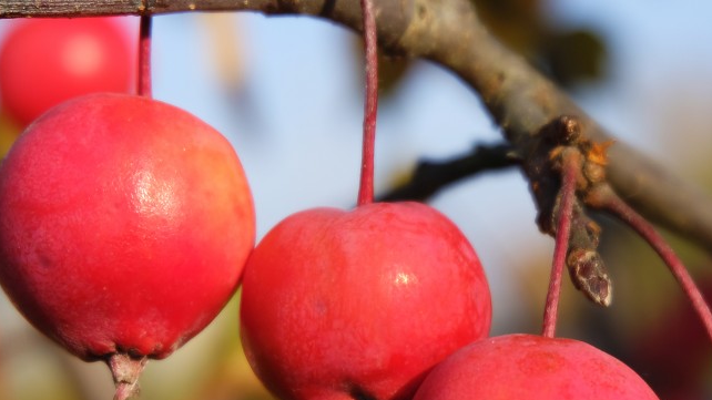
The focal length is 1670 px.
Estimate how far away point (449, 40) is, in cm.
16.7
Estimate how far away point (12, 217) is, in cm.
14.7
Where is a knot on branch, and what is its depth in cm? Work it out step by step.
Location: (550, 204)
Endpoints: (557, 118), (592, 301)
Size in pixels = sqrt((592 - 557)^2 + (301 - 118)^2) = 186 px
Actual size: about 1.7 cm
Distance from the camera = focal length * actual size / size in pixels = 1670 * 1.7 / 186 = 15.3 cm
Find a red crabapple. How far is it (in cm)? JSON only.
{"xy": [120, 228], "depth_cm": 14.5}
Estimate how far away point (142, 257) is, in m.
0.15
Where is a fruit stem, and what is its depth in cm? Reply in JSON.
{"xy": [679, 274], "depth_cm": 15.9}
